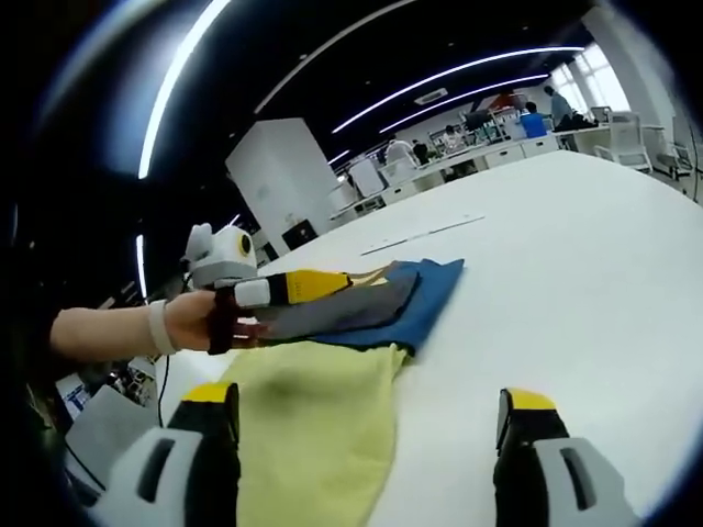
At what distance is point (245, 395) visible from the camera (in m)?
0.243

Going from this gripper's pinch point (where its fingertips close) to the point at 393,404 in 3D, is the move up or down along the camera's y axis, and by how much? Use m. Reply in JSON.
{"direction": "down", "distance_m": 0.034}

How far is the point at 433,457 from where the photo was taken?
100mm

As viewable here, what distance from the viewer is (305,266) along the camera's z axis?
0.780 m

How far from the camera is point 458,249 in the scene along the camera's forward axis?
0.316m

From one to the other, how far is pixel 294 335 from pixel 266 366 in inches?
2.45

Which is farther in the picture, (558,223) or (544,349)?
(558,223)

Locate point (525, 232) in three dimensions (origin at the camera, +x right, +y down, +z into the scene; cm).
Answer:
(21.7, -6.6, 25.4)

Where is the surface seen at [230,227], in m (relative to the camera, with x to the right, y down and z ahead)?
(-0.153, -0.060, 0.227)

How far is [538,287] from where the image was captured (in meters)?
0.166

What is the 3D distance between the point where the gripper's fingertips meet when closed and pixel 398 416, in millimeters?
41

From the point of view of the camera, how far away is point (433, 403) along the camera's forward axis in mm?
135

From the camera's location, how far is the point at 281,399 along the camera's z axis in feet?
0.683

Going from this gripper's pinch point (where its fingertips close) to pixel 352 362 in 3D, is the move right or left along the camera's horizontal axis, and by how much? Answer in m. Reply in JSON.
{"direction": "left", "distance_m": 0.024}

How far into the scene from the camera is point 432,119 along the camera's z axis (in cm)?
486.4

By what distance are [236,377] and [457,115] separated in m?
6.755

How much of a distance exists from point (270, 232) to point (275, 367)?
10.627 ft

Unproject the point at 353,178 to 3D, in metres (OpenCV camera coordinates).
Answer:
(-0.131, -1.149, 2.421)

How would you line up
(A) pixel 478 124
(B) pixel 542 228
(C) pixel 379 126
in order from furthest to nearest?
(C) pixel 379 126 → (A) pixel 478 124 → (B) pixel 542 228

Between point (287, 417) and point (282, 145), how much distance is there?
3.368 m

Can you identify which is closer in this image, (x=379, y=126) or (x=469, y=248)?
(x=469, y=248)

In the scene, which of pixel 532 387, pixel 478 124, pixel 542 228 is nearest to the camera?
pixel 532 387

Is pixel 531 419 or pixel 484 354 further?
pixel 484 354

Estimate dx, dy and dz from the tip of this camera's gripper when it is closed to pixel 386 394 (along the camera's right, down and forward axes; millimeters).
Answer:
(5, 30, 30)

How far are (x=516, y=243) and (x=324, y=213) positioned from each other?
299.9 centimetres

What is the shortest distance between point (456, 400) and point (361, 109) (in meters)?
5.317

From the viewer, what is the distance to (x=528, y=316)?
0.149 meters
